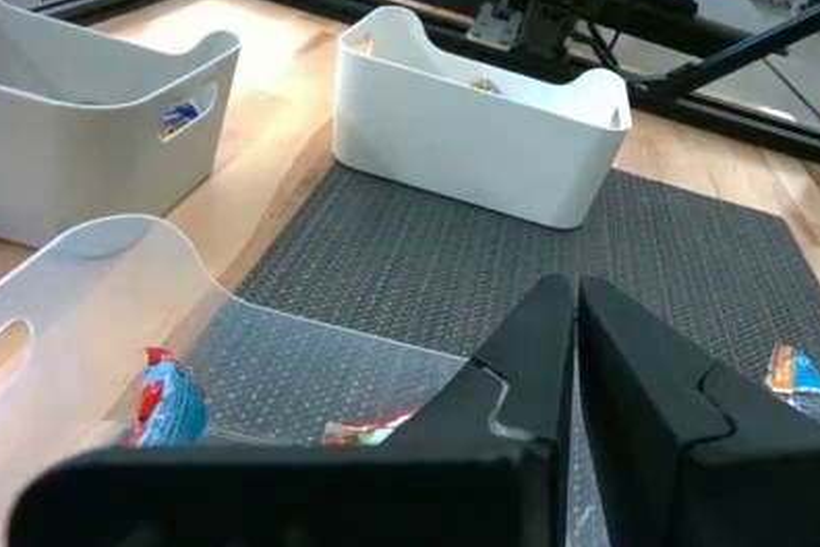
Question: How far does the arm still need to advance before the fingertips are even with the white bin at pixel (7, 106)?
Answer: 179mm.

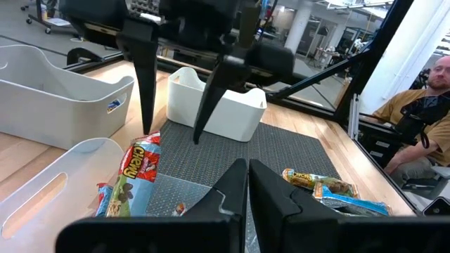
Question: How far does the arm still need to advance before the fingertips are even with the white bin at pixel (55, 101)?
Answer: 179mm.

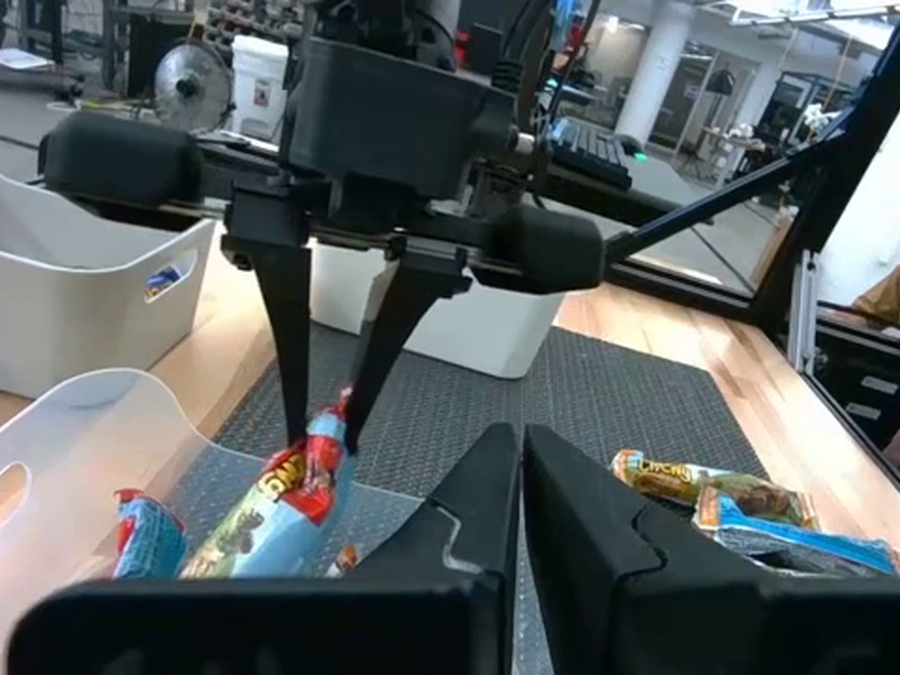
Question: How far does the arm still need to advance before the fingertips are even with the white bin at pixel (6, 306)?
Answer: 184mm.

